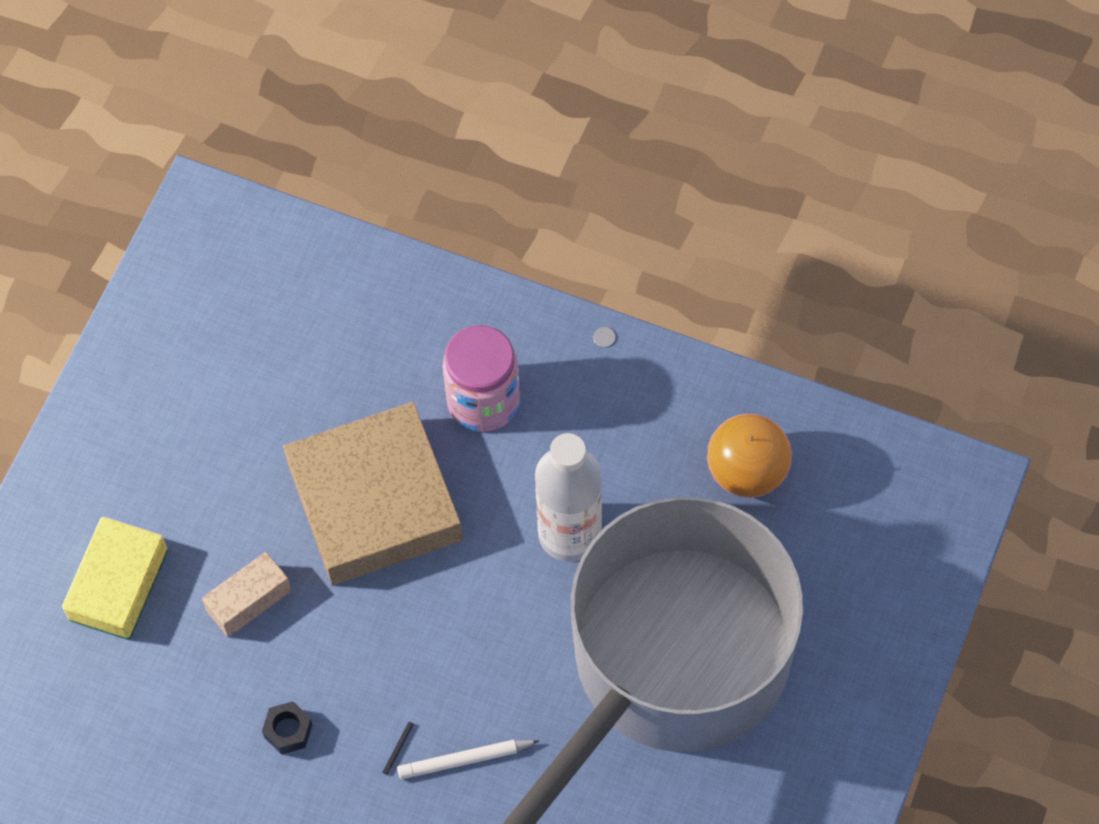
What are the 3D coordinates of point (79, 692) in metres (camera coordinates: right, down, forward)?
(-0.421, 0.252, 2.503)

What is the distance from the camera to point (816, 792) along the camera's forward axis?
2453 millimetres

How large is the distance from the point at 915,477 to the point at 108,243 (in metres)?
1.278

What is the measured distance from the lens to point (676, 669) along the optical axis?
2498 mm

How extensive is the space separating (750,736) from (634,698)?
15.5cm

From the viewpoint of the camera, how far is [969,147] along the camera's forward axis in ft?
11.471

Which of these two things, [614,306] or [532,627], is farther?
[614,306]

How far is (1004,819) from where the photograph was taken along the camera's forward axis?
10.278 feet

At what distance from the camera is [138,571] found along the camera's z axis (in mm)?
2513

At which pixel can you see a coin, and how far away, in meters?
(603, 337), 2.641 meters

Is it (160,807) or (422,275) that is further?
(422,275)

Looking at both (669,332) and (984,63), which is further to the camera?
(984,63)

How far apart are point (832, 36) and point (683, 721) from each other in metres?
1.421

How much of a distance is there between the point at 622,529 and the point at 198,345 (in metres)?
0.468

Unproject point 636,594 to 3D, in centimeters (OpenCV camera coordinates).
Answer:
(7.9, 16.5, 252.9)

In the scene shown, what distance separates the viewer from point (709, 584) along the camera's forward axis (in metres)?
2.532

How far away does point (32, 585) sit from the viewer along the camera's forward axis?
2.547 metres

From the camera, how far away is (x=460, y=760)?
245.9 cm
